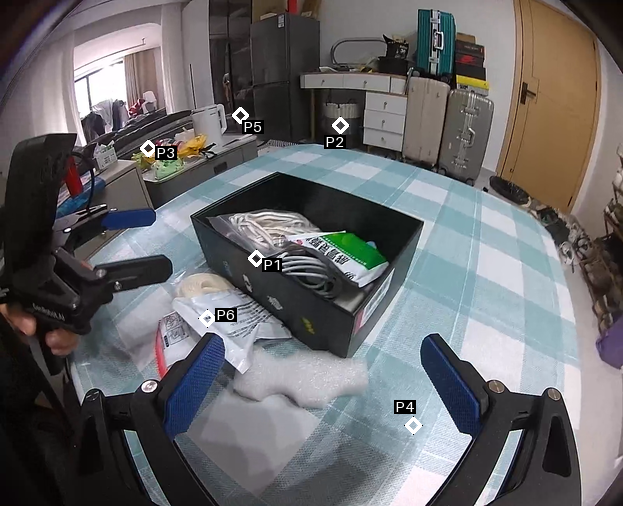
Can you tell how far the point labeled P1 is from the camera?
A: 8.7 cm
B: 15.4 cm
B
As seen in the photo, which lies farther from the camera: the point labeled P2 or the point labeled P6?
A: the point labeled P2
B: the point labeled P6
A
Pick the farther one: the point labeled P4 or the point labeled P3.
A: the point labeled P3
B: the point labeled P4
A
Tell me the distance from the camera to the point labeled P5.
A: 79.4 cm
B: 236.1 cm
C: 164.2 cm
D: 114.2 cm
B
